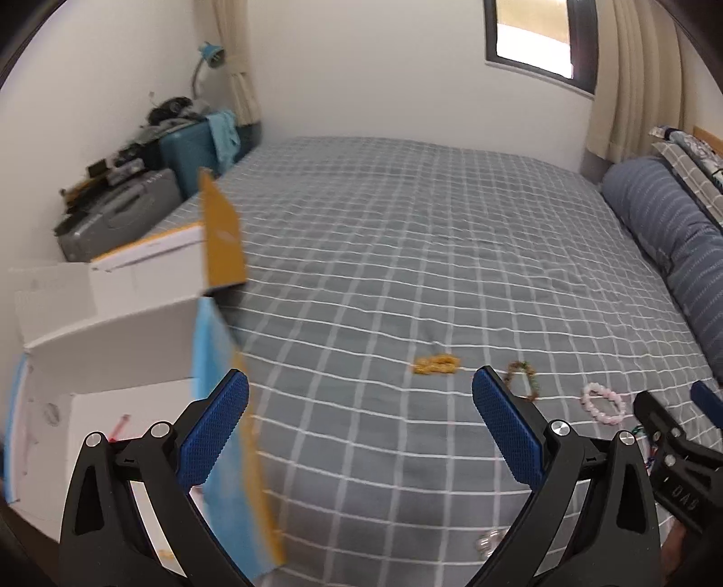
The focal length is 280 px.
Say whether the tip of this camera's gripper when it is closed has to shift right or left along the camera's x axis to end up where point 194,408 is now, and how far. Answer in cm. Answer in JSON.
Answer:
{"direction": "left", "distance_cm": 5.5}

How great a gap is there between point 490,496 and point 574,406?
6.15 inches

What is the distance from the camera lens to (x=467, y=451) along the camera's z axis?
22.7 centimetres

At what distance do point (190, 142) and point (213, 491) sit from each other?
3.409ft

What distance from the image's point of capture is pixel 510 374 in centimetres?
28.6

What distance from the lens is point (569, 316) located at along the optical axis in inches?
14.20

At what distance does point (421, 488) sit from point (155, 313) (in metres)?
0.297

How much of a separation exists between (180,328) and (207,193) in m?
0.138

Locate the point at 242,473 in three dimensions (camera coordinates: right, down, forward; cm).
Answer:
(-9.2, 13.9, 17.2)

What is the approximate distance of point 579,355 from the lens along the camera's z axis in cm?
29.6

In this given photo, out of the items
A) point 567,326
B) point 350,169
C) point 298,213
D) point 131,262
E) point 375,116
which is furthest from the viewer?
point 375,116

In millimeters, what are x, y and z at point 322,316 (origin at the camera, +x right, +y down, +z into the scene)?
(-50, 26, 370)

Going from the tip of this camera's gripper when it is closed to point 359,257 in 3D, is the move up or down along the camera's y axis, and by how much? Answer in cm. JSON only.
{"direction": "up", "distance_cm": 10.4}

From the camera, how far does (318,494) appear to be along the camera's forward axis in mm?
201

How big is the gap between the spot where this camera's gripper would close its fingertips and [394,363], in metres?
0.192

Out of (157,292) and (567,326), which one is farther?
(157,292)

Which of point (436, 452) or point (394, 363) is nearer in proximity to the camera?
point (436, 452)

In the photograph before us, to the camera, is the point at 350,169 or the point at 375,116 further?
the point at 375,116

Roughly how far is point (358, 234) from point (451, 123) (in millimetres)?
741

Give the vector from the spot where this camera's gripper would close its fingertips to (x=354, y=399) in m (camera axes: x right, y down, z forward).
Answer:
(-0.006, 0.072, 0.147)

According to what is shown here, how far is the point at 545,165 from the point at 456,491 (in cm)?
115.0

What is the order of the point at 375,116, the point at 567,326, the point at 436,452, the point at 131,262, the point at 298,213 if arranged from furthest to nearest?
the point at 375,116 → the point at 298,213 → the point at 131,262 → the point at 567,326 → the point at 436,452

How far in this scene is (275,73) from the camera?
0.863 m

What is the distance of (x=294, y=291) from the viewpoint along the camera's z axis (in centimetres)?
41.5

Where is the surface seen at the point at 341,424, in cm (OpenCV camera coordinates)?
(-1.8, 12.6, 25.6)

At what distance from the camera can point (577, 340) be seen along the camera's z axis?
1.046 feet

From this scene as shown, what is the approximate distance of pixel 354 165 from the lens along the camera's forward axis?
0.844 meters
